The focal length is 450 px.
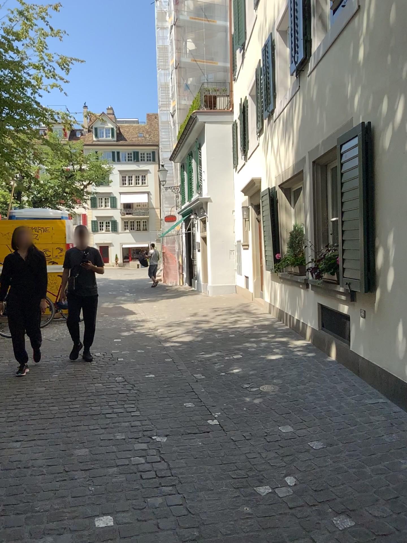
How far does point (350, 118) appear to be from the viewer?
4.37 metres

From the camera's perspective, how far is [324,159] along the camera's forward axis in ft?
16.4

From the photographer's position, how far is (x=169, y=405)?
13.3ft

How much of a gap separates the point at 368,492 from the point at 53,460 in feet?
6.37

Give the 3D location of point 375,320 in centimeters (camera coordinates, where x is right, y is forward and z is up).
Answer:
(159, 419, -47)

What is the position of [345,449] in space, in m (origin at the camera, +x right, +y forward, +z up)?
(0.94, 2.99, -1.19)

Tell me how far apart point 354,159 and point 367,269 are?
1036 millimetres

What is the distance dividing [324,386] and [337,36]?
3606mm

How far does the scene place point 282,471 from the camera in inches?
109

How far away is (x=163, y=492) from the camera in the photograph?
2533 millimetres

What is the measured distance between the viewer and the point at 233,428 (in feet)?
11.4

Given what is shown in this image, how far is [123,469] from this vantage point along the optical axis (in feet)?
9.22

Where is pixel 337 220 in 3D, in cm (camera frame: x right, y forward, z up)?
(137, 468, 51)

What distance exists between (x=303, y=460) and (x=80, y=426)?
172cm

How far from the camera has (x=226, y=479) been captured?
2.69 metres

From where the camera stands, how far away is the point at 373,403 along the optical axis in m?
3.76

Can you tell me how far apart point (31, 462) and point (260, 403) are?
194 centimetres
